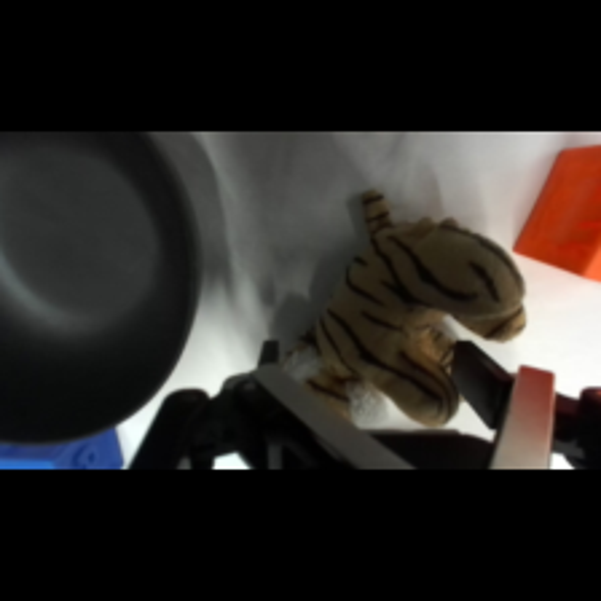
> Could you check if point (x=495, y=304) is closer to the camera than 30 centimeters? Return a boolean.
True
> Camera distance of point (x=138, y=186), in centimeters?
Around 17.0 centimeters.
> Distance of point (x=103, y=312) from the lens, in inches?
I'd say 7.6 inches.
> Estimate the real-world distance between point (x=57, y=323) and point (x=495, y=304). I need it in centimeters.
About 22.7 centimeters.
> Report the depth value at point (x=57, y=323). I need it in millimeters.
Depth: 192 millimeters.
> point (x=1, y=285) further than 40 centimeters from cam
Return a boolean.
False
